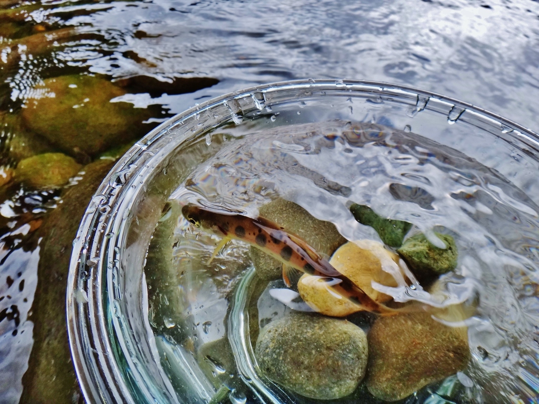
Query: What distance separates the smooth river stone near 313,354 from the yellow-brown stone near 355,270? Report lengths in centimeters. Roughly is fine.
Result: 4
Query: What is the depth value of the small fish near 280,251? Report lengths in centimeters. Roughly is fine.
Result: 21
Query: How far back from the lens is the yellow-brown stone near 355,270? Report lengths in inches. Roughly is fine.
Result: 9
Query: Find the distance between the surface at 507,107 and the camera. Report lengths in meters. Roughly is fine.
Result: 0.31
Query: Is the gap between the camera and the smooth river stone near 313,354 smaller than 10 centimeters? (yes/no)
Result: no
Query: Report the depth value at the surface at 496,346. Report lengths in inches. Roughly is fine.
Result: 8
